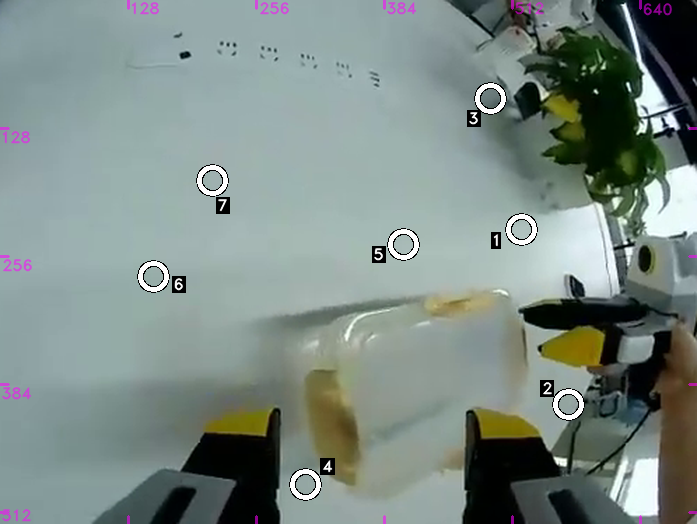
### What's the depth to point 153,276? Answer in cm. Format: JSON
{"value_cm": 15.3}

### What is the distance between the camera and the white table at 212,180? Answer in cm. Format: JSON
{"value_cm": 18.4}

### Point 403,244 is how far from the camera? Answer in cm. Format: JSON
{"value_cm": 26.4}

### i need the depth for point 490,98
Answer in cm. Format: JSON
{"value_cm": 49.0}

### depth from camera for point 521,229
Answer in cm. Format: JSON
{"value_cm": 41.2}

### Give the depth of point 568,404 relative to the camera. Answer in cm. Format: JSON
{"value_cm": 43.4}

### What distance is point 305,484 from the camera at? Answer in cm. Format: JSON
{"value_cm": 16.8}

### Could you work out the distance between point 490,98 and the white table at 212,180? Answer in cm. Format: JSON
{"value_cm": 56.3}

